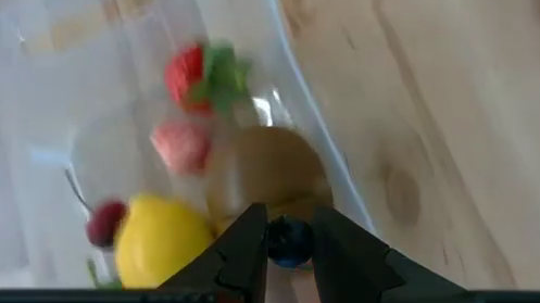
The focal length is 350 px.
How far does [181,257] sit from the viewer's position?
0.442ft

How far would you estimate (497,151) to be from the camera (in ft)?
0.554

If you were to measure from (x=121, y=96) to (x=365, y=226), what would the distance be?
0.145m

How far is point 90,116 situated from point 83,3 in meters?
0.067

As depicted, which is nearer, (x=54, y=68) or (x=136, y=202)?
(x=136, y=202)

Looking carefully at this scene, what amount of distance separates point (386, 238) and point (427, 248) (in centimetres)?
1.9

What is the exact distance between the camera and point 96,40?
0.644 ft

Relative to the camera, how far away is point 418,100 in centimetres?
17.6

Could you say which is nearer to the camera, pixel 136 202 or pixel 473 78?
pixel 136 202

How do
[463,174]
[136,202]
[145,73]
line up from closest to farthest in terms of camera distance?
1. [136,202]
2. [463,174]
3. [145,73]

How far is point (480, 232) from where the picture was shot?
16.4 cm

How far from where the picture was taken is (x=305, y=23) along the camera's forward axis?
18.7 centimetres

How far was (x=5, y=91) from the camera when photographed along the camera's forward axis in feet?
0.646

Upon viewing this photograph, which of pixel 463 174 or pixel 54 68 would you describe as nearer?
pixel 463 174

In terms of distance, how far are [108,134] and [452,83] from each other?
0.179 metres

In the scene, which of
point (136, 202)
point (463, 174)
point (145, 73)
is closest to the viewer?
point (136, 202)

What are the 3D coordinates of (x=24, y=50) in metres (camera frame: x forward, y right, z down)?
(0.200, -0.142, -0.058)

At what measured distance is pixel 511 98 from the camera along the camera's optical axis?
172 mm

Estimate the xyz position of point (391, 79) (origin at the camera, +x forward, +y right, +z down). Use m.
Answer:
(0.179, 0.061, -0.036)

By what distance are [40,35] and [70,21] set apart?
0.019m

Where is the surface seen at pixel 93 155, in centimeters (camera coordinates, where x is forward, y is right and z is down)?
(18.6, -9.4, 0.2)

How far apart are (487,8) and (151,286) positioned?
20.4 cm

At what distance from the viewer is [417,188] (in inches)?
6.68
